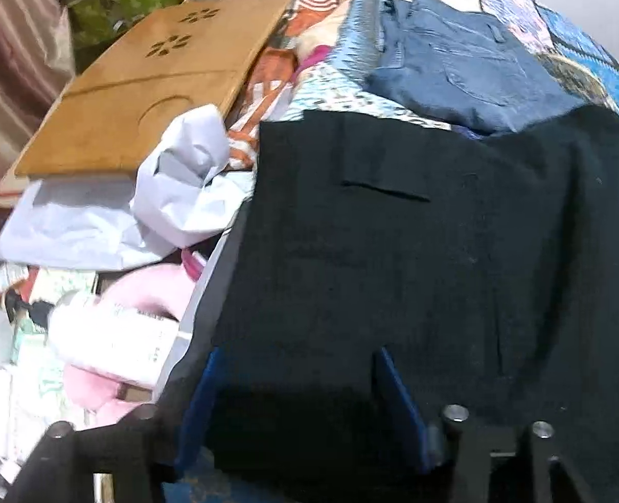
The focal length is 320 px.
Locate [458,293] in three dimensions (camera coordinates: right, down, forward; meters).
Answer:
(0.061, 0.016, 0.117)

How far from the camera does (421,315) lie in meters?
0.113

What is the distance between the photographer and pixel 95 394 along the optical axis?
0.231 meters

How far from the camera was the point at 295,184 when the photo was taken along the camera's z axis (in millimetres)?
135

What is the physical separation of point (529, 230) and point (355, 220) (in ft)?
0.280

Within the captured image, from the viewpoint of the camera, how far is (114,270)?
1.017 feet

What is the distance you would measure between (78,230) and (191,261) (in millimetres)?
221

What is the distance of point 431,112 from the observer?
230mm

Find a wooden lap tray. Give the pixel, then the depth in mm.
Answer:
(153, 86), 329 mm

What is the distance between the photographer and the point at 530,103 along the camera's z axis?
23.4 cm

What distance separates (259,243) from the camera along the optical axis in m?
0.129

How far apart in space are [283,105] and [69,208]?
32.4 cm

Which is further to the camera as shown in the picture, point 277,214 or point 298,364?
point 277,214

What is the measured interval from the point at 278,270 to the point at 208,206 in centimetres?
16.5

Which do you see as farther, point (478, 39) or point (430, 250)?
point (478, 39)

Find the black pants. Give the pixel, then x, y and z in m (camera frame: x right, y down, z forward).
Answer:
(424, 270), at (0.047, 0.007, 0.121)

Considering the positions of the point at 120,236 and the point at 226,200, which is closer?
the point at 226,200

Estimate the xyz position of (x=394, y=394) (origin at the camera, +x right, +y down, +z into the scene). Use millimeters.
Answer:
(26, 42, 85)

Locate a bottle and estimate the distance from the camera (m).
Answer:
(112, 337), 0.219 m

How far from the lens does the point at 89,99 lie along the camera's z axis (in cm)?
33.4
